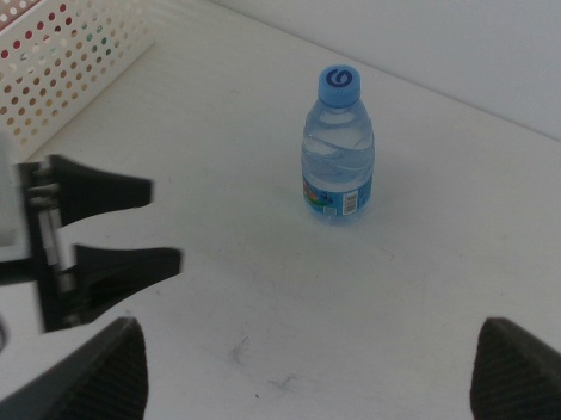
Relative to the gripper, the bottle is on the right.
